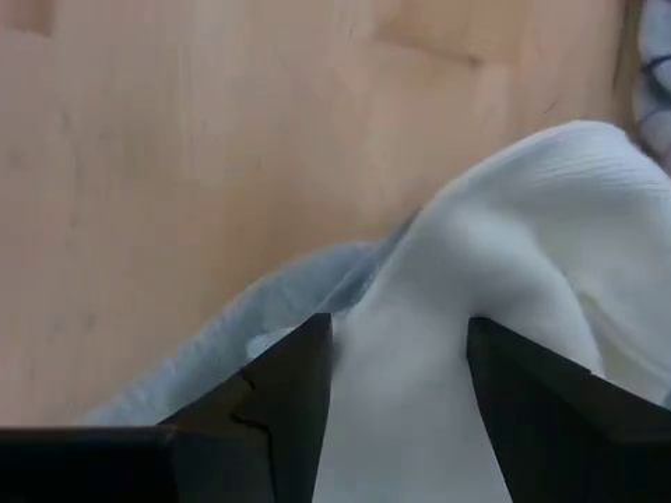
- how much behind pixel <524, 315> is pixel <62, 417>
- 0.033 m
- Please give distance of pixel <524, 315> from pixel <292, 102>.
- 0.090 m
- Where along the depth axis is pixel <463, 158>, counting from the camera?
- 0.144 m
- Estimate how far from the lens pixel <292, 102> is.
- 0.139 m
